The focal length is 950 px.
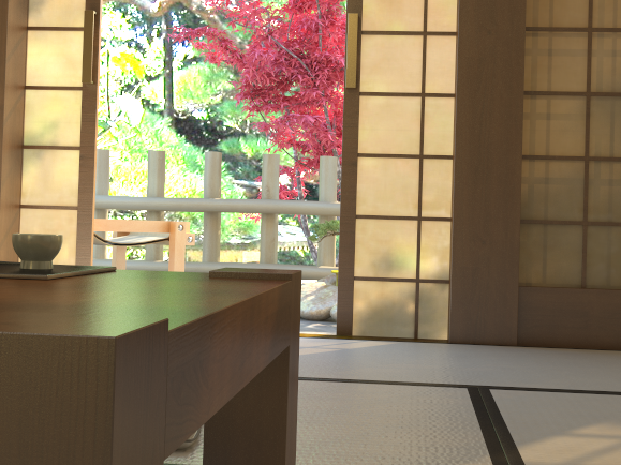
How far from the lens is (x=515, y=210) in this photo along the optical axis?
358 centimetres

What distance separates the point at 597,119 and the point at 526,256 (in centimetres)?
60

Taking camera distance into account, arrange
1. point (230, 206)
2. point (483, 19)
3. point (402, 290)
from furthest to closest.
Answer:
point (230, 206) → point (402, 290) → point (483, 19)

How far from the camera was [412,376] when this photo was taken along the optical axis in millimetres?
2752

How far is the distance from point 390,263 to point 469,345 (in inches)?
19.6

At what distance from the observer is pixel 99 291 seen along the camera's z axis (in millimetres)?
1108

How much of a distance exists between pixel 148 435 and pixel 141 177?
9385 millimetres

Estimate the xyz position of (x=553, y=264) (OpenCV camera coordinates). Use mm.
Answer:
(940, 122, 3660)

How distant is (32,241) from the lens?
141cm

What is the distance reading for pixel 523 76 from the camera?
141 inches

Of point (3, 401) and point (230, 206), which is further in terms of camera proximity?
point (230, 206)

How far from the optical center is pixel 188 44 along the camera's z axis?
32.7 feet

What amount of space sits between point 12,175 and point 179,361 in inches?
132

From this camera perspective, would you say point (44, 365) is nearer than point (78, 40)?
Yes

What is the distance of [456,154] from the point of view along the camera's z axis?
3.61 m

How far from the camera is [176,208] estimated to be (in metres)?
6.47

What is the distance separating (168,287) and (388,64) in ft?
9.09

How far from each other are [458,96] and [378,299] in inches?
34.4

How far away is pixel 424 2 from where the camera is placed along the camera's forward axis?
3814mm

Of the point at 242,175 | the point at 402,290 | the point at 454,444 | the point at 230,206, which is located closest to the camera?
the point at 454,444

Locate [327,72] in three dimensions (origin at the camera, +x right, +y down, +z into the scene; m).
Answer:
(0.12, -1.14, 6.72)

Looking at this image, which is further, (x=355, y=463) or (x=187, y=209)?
(x=187, y=209)

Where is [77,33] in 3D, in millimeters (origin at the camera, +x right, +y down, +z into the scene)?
(-974, -834, 3978)
